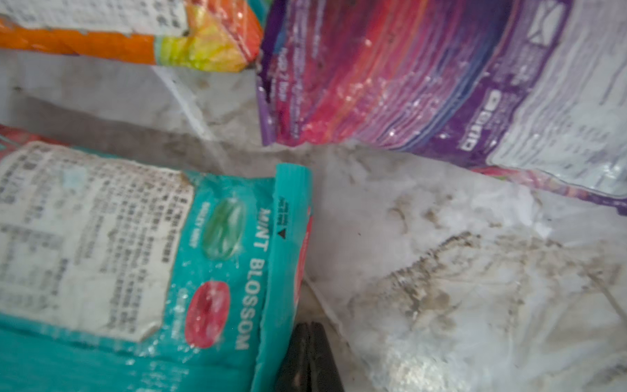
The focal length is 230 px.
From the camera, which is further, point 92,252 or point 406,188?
point 406,188

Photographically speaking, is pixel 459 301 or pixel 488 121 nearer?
pixel 488 121

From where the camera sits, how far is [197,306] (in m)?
0.066

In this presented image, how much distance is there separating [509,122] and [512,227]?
0.049 m

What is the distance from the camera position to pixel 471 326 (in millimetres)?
95

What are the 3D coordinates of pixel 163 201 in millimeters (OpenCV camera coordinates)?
(-47, 2, 73)

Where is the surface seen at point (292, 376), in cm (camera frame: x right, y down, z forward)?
(-0.6, 4.8, 6.4)

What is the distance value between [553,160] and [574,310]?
6.6 centimetres

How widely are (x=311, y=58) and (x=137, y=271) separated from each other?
0.075m

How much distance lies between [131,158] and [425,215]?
0.409 feet

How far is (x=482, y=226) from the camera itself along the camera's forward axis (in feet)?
0.318

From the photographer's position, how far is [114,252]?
2.70 inches

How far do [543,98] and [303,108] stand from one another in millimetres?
68

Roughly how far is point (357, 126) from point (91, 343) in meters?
0.096

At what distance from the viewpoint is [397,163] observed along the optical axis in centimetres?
9.8

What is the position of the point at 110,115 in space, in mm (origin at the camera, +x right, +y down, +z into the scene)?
(-85, -31, 98)

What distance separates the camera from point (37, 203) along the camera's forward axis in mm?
70

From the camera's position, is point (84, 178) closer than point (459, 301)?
Yes

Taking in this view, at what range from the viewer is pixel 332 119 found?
69 millimetres

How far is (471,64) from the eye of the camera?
0.207ft

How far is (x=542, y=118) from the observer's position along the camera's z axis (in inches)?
2.72
